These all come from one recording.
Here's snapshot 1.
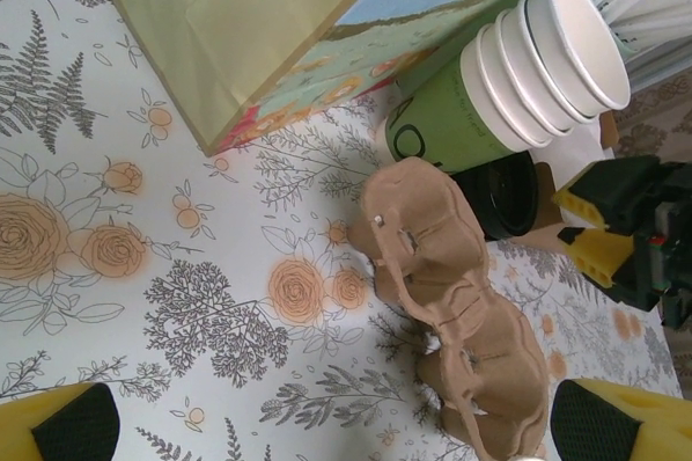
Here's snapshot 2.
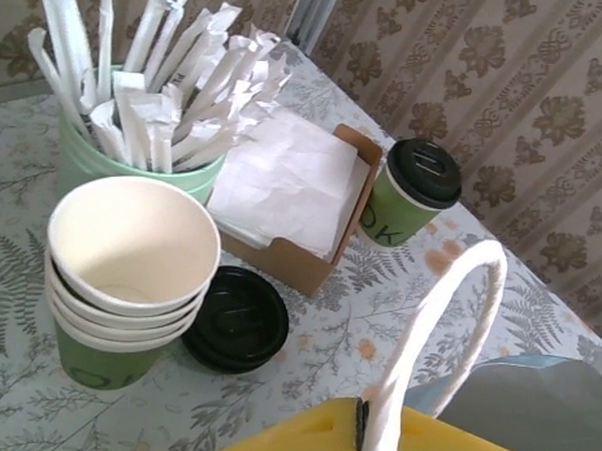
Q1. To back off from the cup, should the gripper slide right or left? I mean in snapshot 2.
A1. right

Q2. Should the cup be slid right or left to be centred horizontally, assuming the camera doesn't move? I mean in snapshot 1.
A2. left

